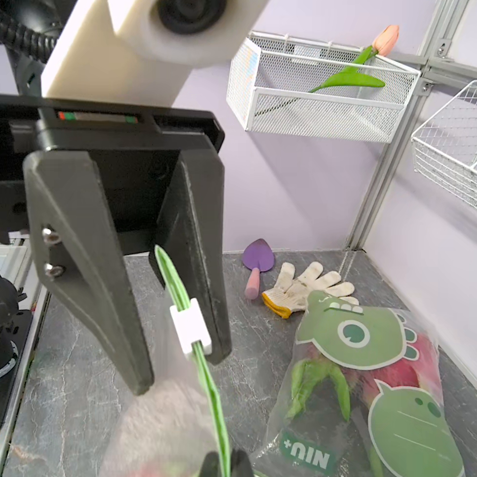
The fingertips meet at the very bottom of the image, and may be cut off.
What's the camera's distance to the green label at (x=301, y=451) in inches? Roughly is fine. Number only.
16
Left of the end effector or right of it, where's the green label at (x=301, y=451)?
right
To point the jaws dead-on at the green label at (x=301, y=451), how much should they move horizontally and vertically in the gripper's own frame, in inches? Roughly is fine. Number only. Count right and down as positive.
(4, 10)
